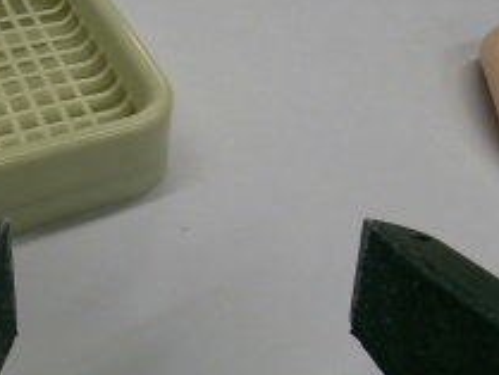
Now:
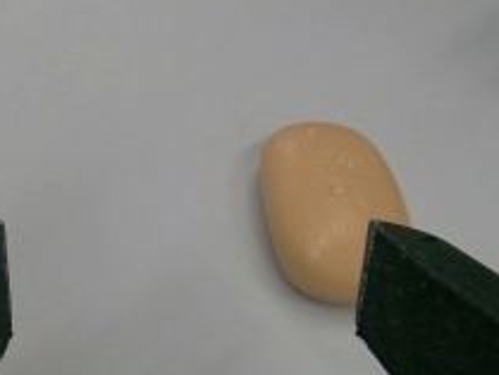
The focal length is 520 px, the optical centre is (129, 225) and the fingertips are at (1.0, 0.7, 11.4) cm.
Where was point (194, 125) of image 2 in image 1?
[401, 18]
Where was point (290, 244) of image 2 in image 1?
out of view
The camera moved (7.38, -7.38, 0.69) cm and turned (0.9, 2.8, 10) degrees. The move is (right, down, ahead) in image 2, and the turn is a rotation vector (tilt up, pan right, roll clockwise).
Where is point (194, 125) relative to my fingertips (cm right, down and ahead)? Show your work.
In image 1: (401, 18)
Lens distortion: small
Without the rotation = (401, 18) rotated by (-0.9, -2.8, -10) degrees = (330, -9)
Disparity in x = 330 − 194 = 136 px
Pixels from centre = 330 − 129 = 201 px
Depth = (focal length × move right − pixels from centre × move ahead) / disparity = (520 × 7.38 − 201 × 0.69) / 136 = (3837.6 − 138.69) / 136 = 3698.91 / 136 = 27.2 cm
Right of the camera = (x − centre x) × depth / focal length = (194 − 129) × 27.2 / 520 = 3.4 cm
Down from the camera = (y − centre y) × depth / focal length = (125 − 225) × 27.2 / 520 = -5.2 cm
From the fingertips = (right, down, depth) − fingertips = (3.4, -5.2, 27.2) − (1.0, 0.7, 11.4) = (2.4, -5.9, 15.8) cm
Between the fingers? no
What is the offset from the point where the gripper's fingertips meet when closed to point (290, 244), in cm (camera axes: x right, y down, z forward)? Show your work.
In image 1: out of view, so can't triangulate
Estimated depth ≈ 20.1 cm
Right of the camera = (x − centre x) × depth / focal length = (290 − 129) × 20.1 / 520 = 6.2 cm
Down from the camera = (y − centre y) × depth / focal length = (244 − 225) × 20.1 / 520 = 0.7 cm
From the fingertips = (right, down, depth) − fingertips = (6.2, 0.7, 20.1) − (1.0, 0.7, 11.4) = (5.2, 0.0, 8.7) cm
Between the fingers? no
